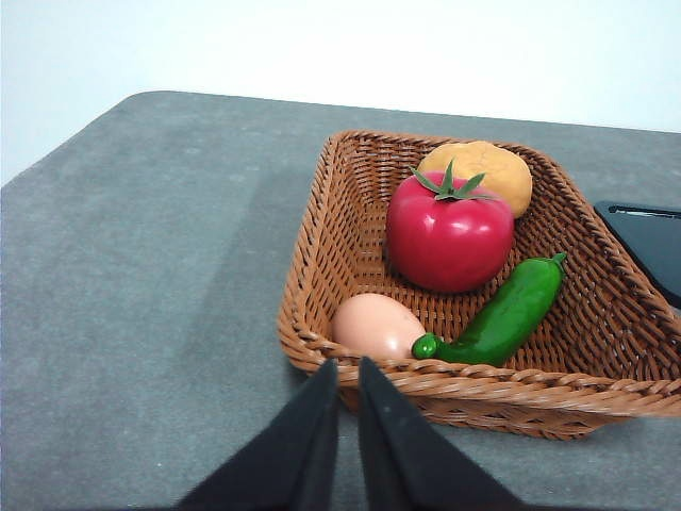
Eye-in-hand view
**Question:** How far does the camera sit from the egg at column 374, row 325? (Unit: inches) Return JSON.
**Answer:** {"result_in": 9.5}

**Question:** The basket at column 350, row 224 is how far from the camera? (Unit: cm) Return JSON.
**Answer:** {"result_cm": 36.6}

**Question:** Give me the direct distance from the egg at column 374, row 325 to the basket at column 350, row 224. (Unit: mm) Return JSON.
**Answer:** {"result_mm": 138}

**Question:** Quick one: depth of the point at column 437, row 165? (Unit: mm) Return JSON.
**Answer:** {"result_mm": 386}

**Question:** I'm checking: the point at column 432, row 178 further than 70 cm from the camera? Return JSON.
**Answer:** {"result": false}

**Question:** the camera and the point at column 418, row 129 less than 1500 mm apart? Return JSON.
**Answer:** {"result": true}

